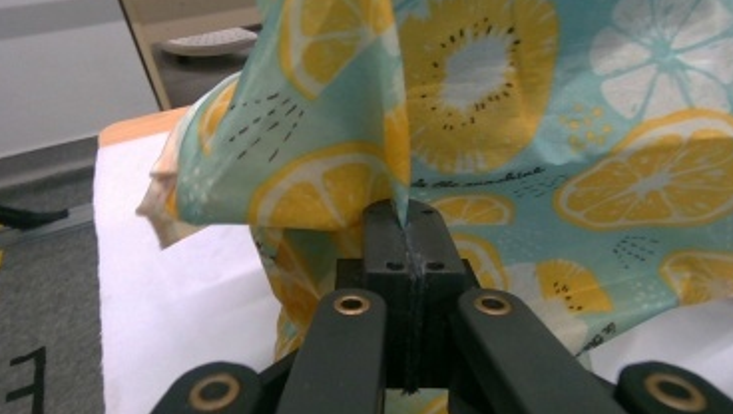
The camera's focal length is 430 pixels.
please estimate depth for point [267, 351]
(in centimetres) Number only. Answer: 27.9
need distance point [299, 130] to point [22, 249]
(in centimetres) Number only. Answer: 138.3
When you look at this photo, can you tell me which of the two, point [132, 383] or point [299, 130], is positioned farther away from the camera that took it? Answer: point [132, 383]
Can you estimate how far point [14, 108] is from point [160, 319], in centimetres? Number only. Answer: 133.2
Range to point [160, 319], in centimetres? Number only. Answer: 29.6
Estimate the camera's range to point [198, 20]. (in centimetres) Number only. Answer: 135.9
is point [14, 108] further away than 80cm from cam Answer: yes
